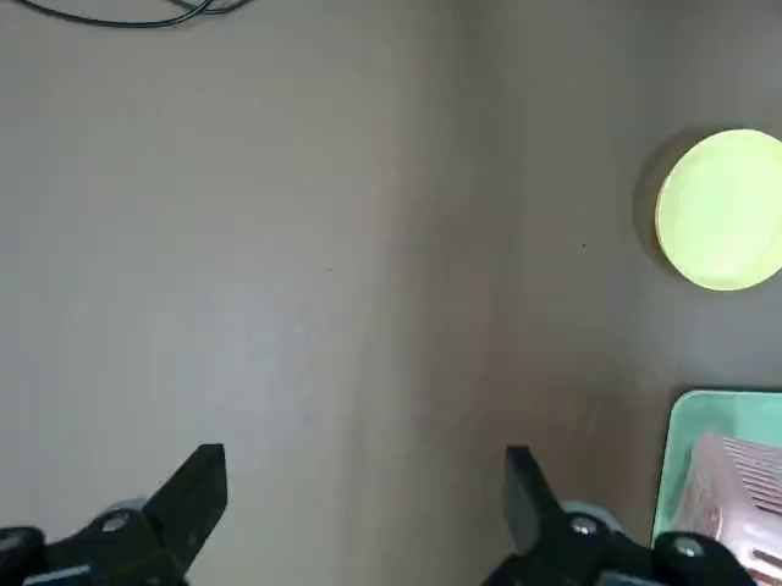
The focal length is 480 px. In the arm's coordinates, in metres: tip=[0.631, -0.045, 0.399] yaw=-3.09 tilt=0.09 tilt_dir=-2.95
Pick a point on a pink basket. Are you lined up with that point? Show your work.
Pink basket: pixel (731, 493)
Where the gripper would land: (362, 303)
Error right in the picture ≈ 0.330 m
Error up in the picture ≈ -0.157 m
Picture right, in the arm's axes = (cos(yaw), sin(yaw)) = (cos(-3.09), sin(-3.09)) = (-0.999, -0.052)
Picture up, in the arm's axes = (-sin(yaw), cos(yaw)) = (0.052, -0.999)
Move = error right * picture right + error up * picture up = 0.330 * (-0.999, -0.052) + (-0.157) * (0.052, -0.999) = (-0.338, 0.140) m
Goal = tip + move = (0.631, -0.045) + (-0.338, 0.140) = (0.293, 0.095) m
Length of the move = sqrt((-0.338)^2 + 0.140^2) = 0.366 m
Lined up (within 0.02 m)? 0.366 >= 0.02, so no
